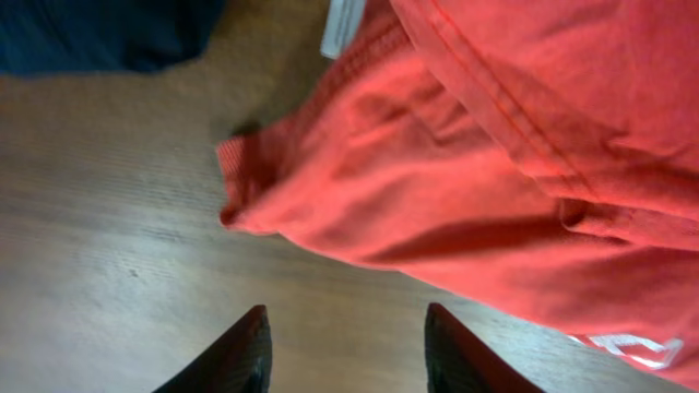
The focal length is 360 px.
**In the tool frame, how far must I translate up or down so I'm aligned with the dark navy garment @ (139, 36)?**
Up 2.7in.

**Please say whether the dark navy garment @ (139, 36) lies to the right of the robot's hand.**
Nope

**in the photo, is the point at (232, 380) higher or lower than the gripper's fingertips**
Lower.

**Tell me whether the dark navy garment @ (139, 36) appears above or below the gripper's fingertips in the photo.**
Above.

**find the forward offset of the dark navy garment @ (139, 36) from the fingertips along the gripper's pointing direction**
Approx. 1.7in.

